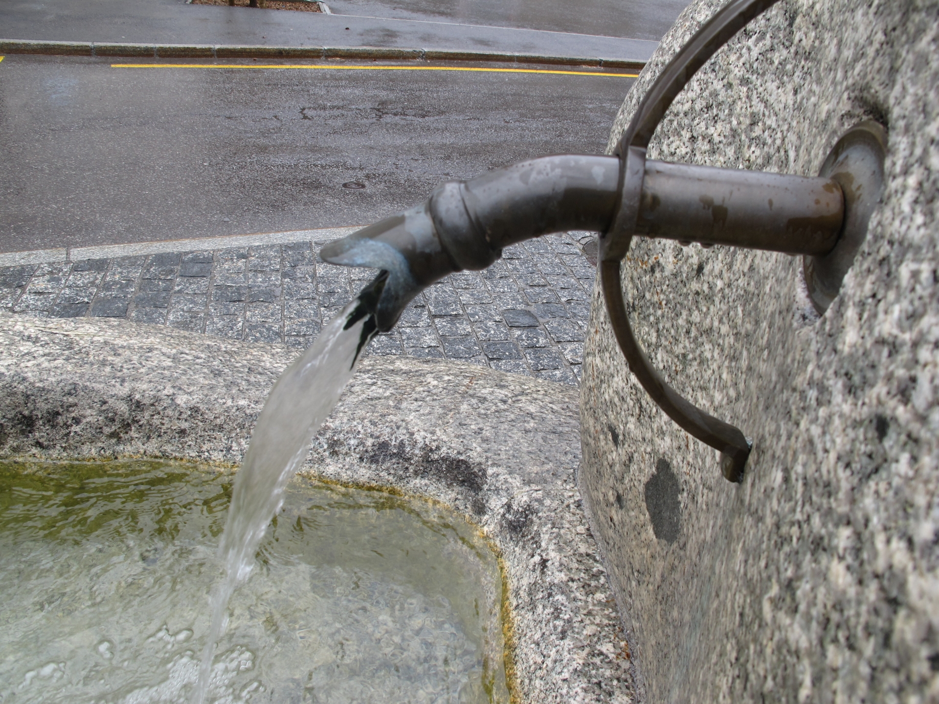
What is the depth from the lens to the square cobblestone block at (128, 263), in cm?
459.8
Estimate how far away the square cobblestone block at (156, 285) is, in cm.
436.3
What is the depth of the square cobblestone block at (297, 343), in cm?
392.0
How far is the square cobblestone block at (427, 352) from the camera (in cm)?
394.5
